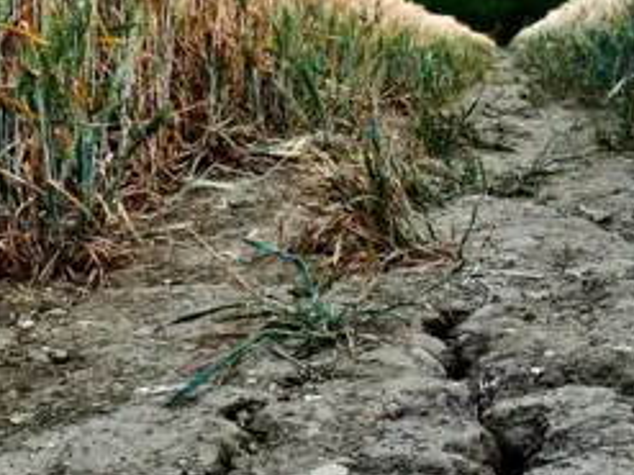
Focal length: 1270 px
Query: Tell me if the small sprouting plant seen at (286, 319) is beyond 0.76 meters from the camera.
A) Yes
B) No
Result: A
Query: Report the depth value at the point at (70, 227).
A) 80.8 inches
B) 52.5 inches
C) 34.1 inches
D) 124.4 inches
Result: B
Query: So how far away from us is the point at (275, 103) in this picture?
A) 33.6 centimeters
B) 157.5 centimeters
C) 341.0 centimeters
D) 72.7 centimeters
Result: B
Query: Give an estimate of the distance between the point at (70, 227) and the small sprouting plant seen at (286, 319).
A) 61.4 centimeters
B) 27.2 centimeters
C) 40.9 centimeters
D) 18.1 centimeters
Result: B
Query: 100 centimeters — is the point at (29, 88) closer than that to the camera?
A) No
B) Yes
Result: A
